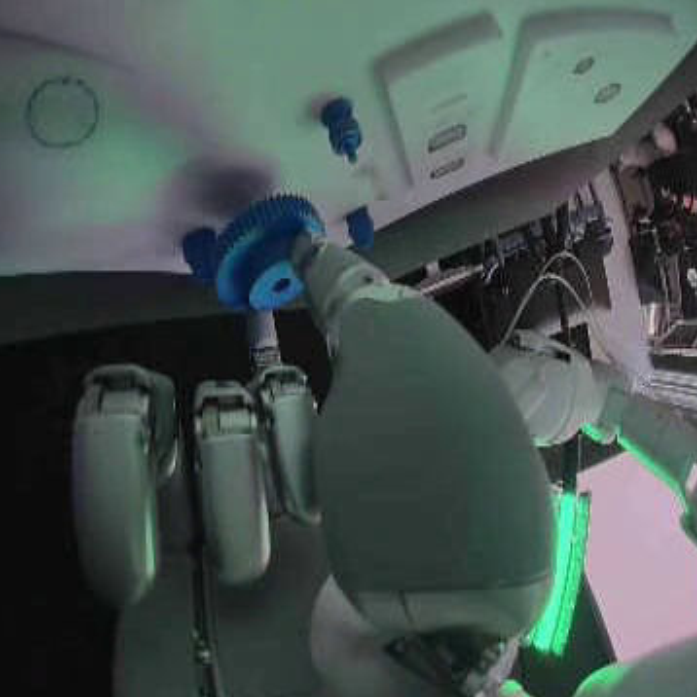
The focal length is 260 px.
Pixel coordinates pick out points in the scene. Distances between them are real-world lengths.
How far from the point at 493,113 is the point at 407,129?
0.058 meters

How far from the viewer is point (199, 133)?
0.076m

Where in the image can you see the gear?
[273,257]

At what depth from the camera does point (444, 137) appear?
0.412 feet

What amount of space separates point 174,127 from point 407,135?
107 millimetres

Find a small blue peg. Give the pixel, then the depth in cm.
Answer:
[343, 123], 9.3 cm

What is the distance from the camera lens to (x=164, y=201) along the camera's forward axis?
9.7cm

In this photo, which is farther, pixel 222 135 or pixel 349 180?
pixel 349 180

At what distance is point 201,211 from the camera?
0.119m

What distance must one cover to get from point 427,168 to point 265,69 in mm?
121

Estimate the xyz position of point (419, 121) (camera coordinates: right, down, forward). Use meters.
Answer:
(0.036, -0.089, 0.109)

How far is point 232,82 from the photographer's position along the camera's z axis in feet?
0.213

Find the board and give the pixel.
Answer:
(265,26)

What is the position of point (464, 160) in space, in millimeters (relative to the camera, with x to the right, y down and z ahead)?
(82, -106, 157)

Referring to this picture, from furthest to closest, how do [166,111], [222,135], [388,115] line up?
[388,115], [222,135], [166,111]

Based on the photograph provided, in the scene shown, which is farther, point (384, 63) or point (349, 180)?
point (349, 180)

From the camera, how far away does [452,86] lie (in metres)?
0.090

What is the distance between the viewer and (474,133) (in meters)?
0.129

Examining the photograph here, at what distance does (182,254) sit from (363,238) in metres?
0.132

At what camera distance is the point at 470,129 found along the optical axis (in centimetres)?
12.3
